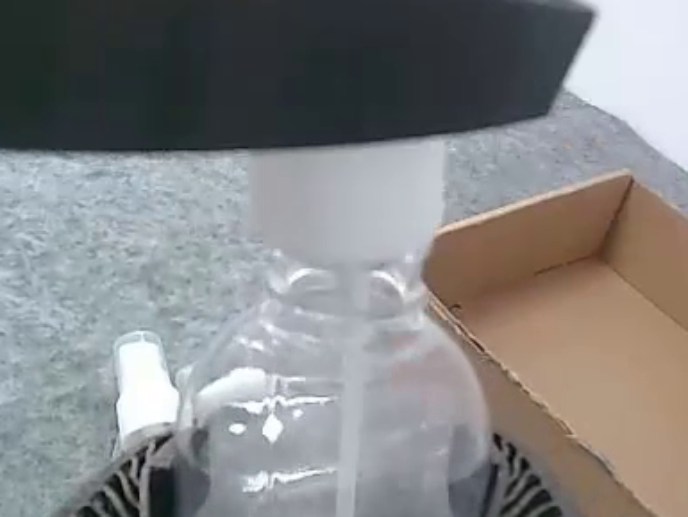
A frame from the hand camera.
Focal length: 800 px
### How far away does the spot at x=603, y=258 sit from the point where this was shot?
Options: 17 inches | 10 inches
17 inches

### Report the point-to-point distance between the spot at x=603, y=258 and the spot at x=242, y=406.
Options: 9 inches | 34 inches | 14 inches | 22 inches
14 inches

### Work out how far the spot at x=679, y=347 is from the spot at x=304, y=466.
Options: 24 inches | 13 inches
13 inches

